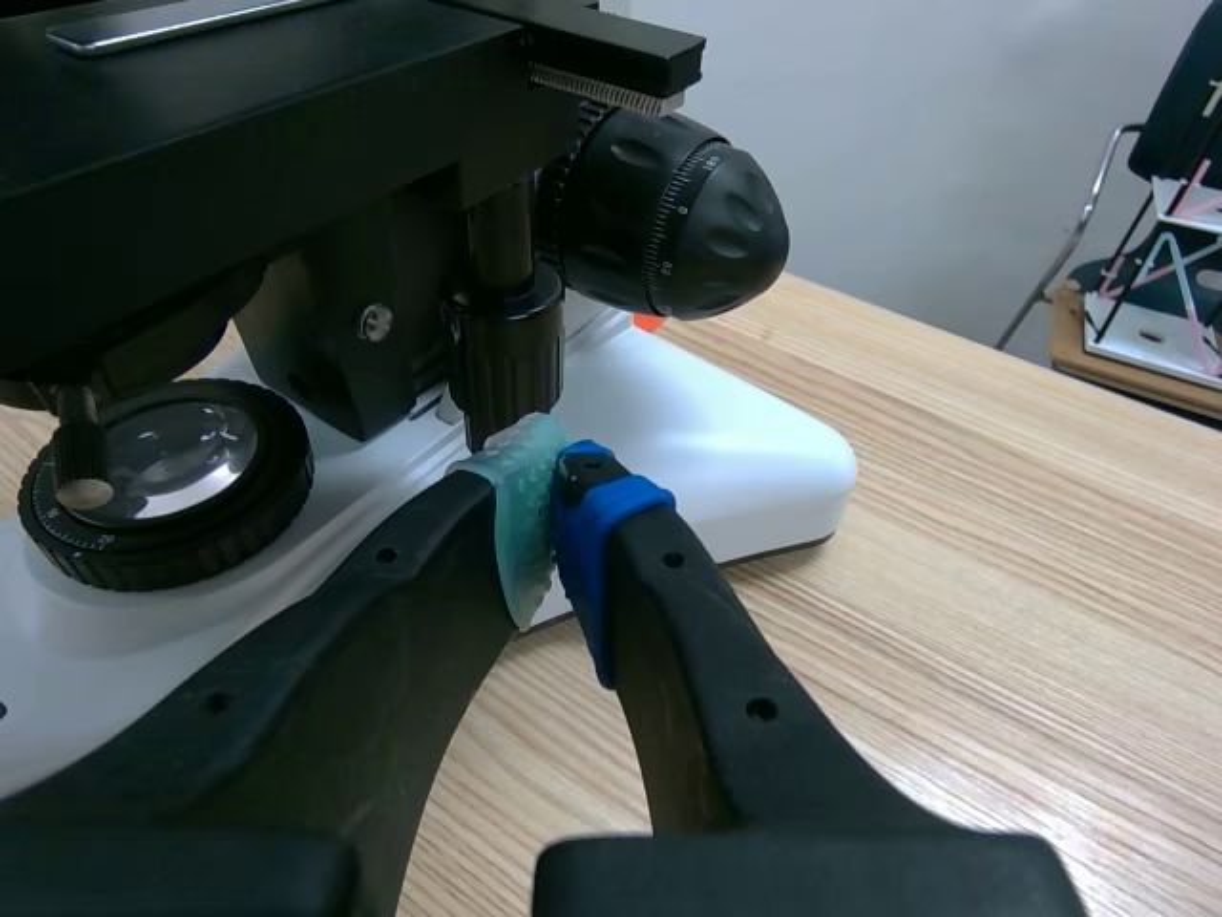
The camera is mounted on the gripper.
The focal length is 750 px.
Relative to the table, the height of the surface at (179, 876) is 17.2 cm.
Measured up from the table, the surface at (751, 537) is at 2.3 cm.
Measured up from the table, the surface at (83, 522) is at 8.6 cm.
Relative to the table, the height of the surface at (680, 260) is 12.5 cm.
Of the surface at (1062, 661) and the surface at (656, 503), the surface at (1062, 661) is lower.
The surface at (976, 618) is 0.0 cm above the table.
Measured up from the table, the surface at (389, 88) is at 18.2 cm.
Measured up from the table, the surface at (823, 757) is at 16.0 cm.
